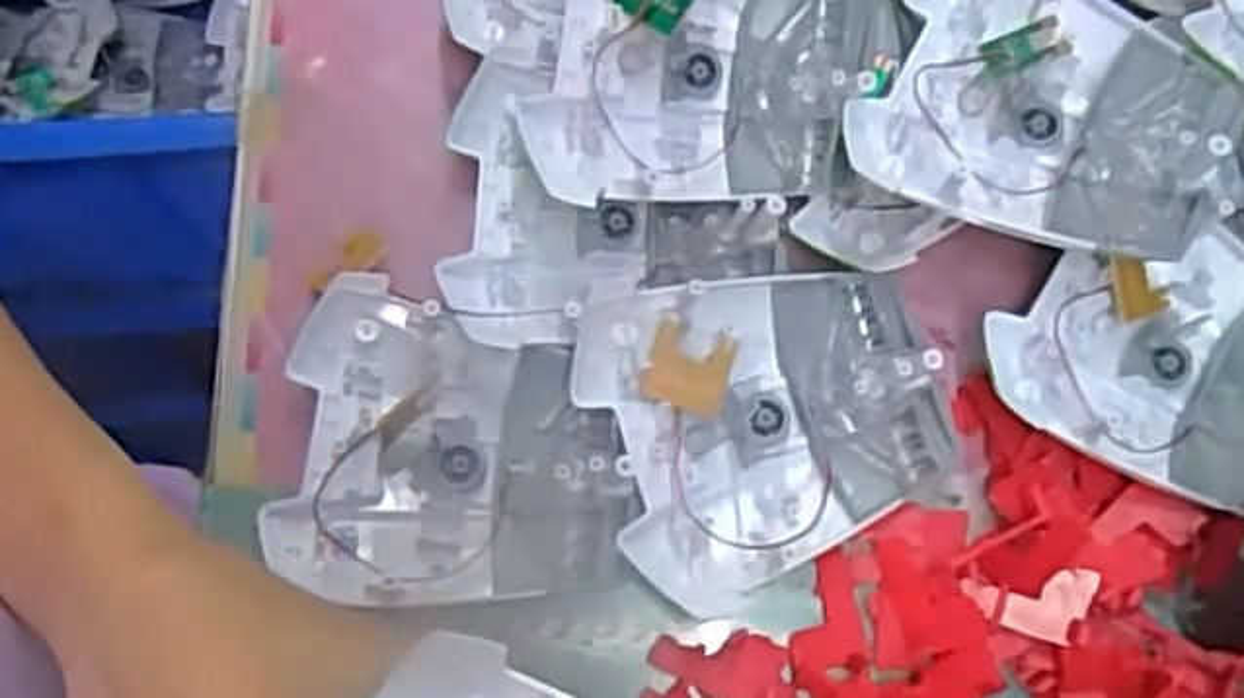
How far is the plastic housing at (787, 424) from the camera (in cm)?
36.7
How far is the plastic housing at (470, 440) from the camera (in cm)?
36.6
